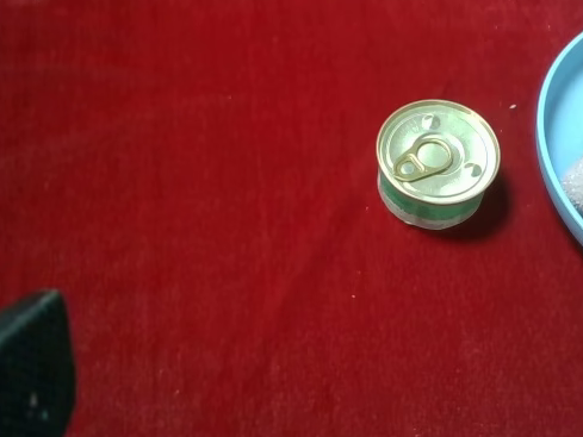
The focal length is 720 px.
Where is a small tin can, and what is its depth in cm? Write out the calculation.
Location: (436, 149)
Endpoints: (438, 100), (438, 229)
Size in the image = 229 - 100 = 129 px
True size ≈ 7.2 cm
Depth = focal length * true size / size in the image = 720 * 7.2 / 129 = 40.2 cm
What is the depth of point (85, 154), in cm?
44.4
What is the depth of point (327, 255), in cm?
40.6
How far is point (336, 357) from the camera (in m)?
0.37
